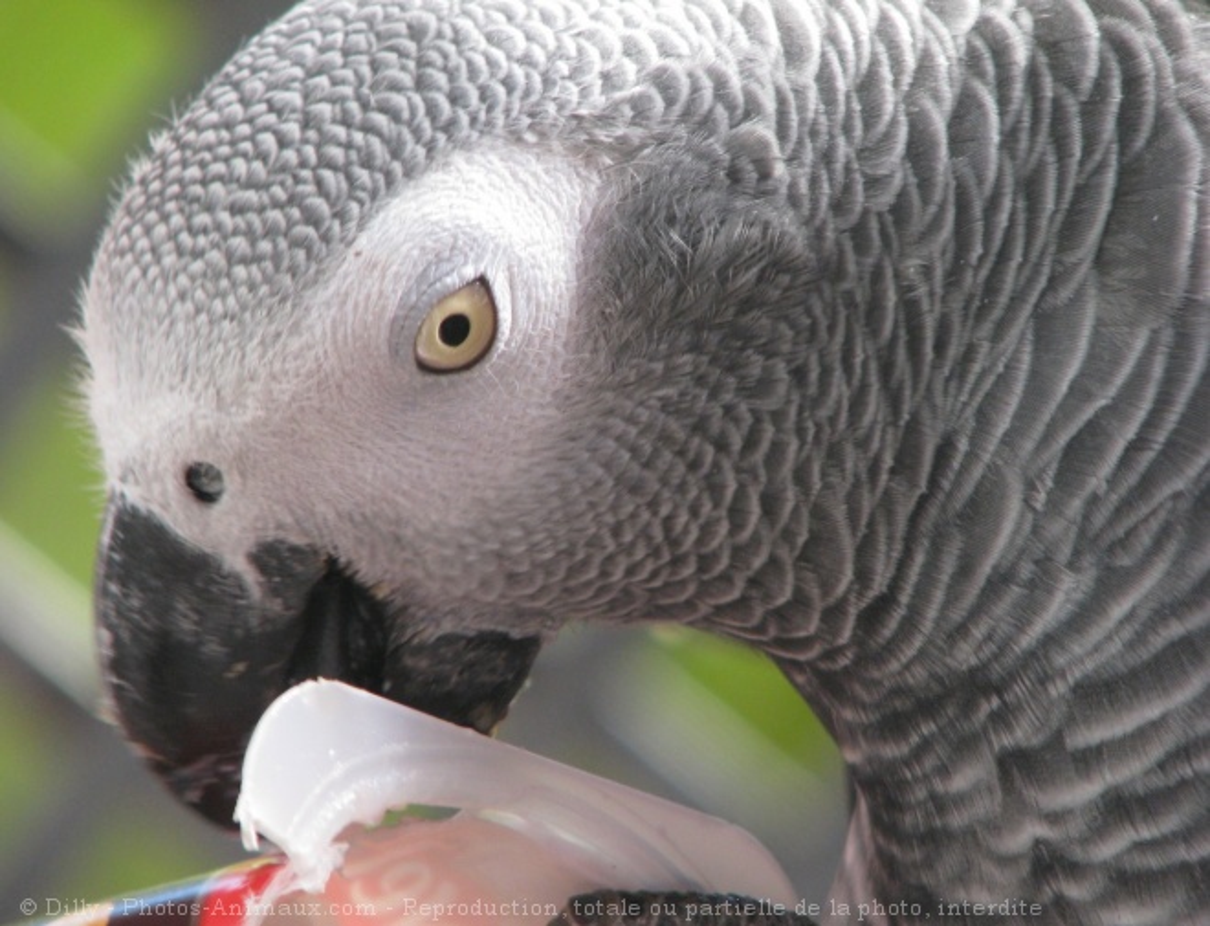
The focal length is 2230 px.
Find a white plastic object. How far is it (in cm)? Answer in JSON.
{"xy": [495, 802], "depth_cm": 24.2}
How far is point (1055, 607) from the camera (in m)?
0.230
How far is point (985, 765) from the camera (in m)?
0.238
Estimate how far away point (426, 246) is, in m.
0.221
